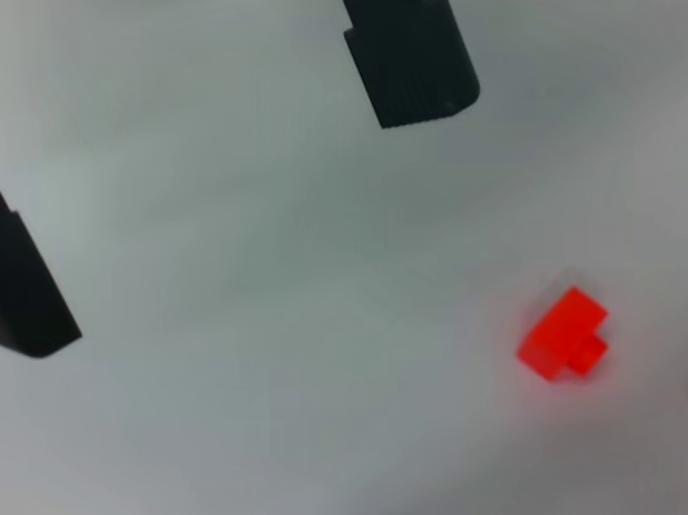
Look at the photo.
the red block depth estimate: 8 inches
